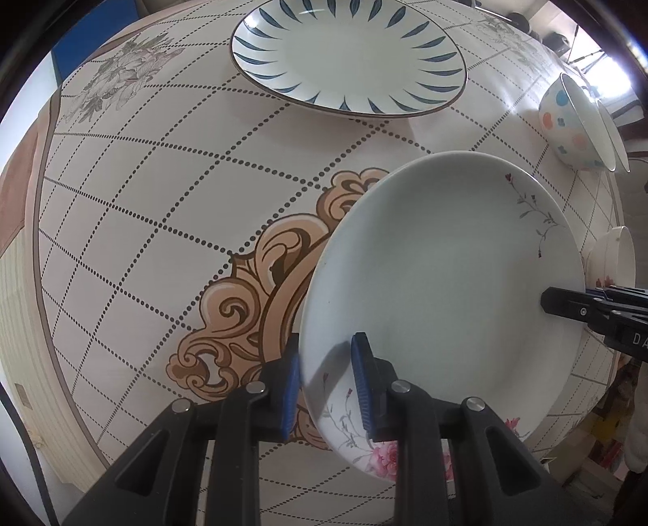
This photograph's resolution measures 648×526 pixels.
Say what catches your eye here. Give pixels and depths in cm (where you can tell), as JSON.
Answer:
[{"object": "blue-leaf plate", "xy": [348, 52]}, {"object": "rose plate", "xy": [441, 291], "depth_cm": 14.4}, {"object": "table", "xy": [153, 202], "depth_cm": 13.4}]

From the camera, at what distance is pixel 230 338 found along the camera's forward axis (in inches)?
5.50

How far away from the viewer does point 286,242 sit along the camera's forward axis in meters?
0.140

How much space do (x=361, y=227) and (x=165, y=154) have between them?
5.72 inches

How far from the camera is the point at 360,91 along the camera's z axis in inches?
5.34

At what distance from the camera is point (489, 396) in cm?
14.7

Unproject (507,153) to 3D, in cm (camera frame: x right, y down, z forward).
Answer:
(15.1, -10.1, 14.6)

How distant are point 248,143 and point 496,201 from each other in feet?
0.527

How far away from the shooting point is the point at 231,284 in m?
0.139

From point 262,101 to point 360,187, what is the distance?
0.302 feet

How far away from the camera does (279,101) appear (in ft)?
0.445

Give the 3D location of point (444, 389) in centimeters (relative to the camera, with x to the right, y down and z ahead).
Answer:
(8.3, 7.9, 14.4)

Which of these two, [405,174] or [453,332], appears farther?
[453,332]

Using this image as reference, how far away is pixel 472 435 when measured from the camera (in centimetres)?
5.2

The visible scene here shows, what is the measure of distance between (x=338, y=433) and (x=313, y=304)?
6.9 centimetres

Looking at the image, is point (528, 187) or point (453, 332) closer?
point (528, 187)

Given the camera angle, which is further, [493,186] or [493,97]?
[493,97]

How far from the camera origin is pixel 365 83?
0.137m
